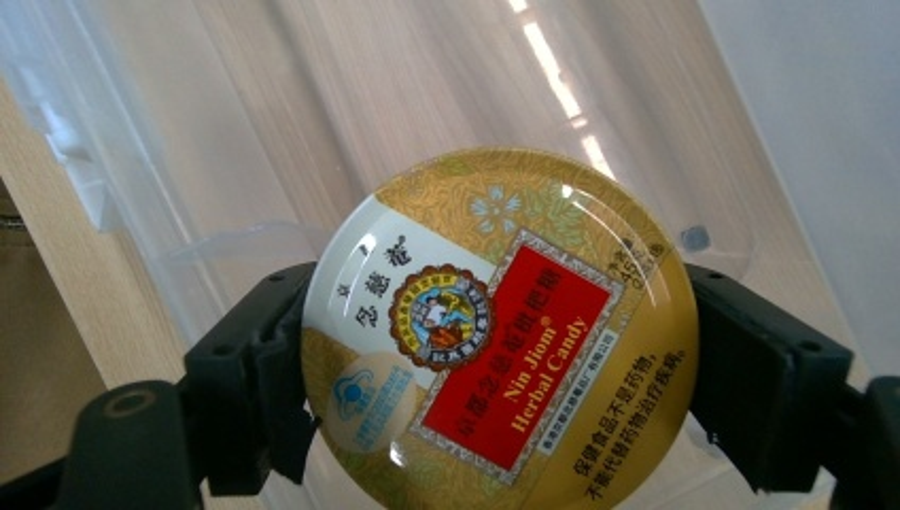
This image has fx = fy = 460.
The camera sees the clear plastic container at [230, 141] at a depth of 0.190 metres.
